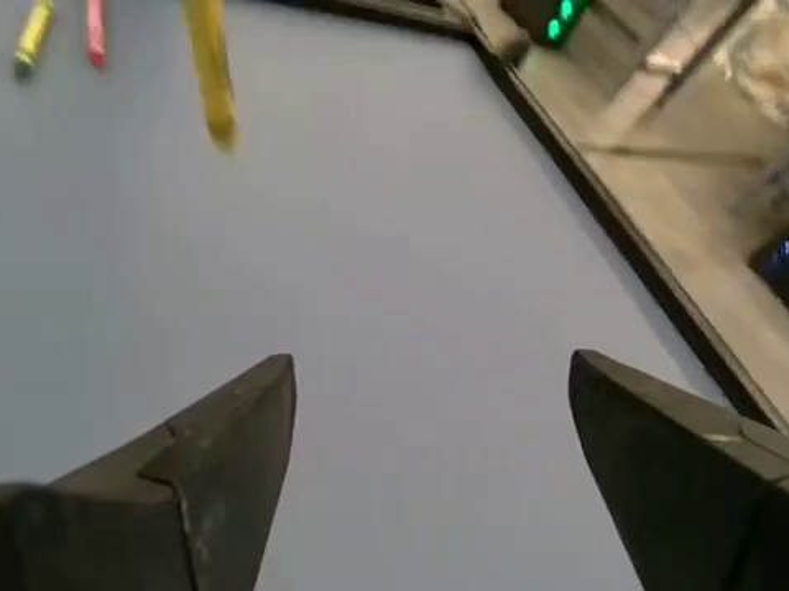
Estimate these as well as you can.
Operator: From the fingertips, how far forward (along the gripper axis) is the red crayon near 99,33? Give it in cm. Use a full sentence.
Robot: The approach-axis offset between the TCP and the red crayon near 99,33 is 31.3 centimetres.
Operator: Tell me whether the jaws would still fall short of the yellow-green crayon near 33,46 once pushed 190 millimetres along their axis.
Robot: Yes
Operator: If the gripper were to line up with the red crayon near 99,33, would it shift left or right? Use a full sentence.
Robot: Relative to my fingers, the red crayon near 99,33 is on my left.
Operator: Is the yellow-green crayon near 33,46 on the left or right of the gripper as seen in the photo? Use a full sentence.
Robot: In this image, the yellow-green crayon near 33,46 sits on the gripper's left.
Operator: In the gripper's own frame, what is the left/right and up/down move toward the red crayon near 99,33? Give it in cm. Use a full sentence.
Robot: To line the gripper up with the red crayon near 99,33 in its own frame, it should move 20.8 centimetres left and 9.5 centimetres up.
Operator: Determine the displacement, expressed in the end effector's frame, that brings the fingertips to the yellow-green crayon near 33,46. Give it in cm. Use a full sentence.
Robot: In the end effector's own frame, reaching the yellow-green crayon near 33,46 takes a move of 23.4 centimetres left, 8.4 centimetres up and 27.6 centimetres forward.
